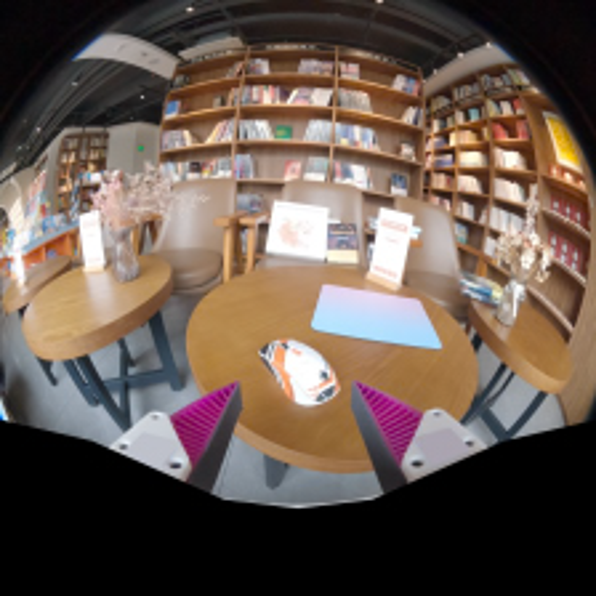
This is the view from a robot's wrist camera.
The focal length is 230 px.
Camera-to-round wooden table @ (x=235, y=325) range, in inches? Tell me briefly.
That's 16 inches.
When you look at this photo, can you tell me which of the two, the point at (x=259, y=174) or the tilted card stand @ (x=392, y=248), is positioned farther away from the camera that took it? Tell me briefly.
The point at (x=259, y=174) is further away.
